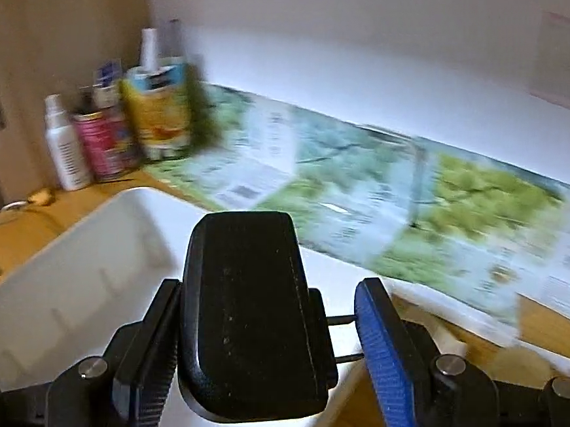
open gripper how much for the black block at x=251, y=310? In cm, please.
3.7 centimeters.
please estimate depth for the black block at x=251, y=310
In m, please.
0.097 meters.
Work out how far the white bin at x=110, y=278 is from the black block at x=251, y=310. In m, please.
0.285 meters.
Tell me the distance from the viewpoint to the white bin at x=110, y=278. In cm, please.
33.8 centimeters.
